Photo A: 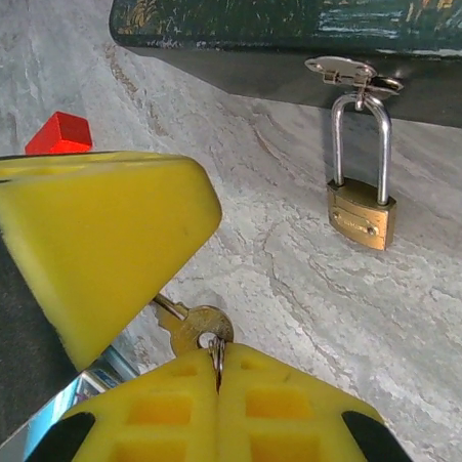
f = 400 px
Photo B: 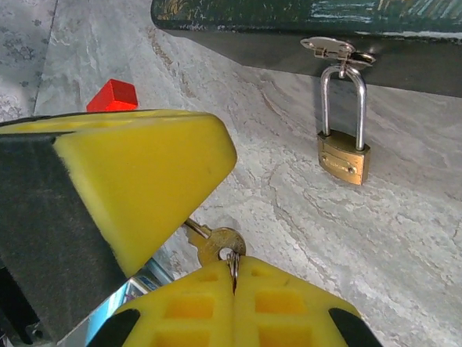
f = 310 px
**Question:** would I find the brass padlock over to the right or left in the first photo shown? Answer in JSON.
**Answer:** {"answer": "right"}

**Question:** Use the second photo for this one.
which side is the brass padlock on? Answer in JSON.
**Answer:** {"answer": "right"}

